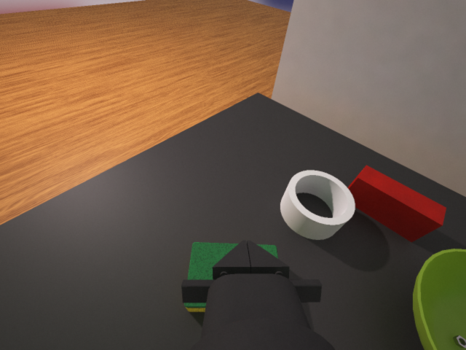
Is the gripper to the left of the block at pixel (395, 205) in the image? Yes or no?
yes

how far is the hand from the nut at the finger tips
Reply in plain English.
Looks like 0.274 m.

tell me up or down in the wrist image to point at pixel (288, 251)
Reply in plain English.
Down, as the camera sees it.

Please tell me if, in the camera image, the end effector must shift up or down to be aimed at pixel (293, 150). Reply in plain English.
Looks like up.

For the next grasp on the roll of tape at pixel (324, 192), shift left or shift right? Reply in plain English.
For the roll of tape, it's right.

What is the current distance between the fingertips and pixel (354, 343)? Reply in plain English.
Something like 0.181 m.

